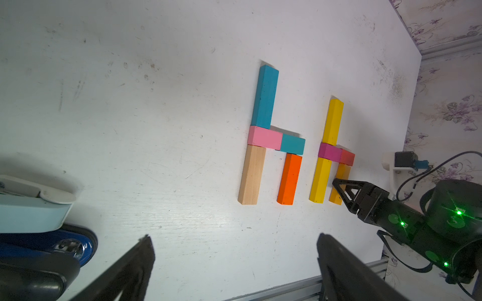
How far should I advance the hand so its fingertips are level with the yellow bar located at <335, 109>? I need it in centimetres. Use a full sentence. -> Looking down the gripper's axis, the fingertips are behind the yellow bar located at <335, 109> by 29.4 centimetres.
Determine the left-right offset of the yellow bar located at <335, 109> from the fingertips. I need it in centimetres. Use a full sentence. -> The side-to-side move that centers the gripper on the yellow bar located at <335, 109> is 20.6 centimetres to the right.
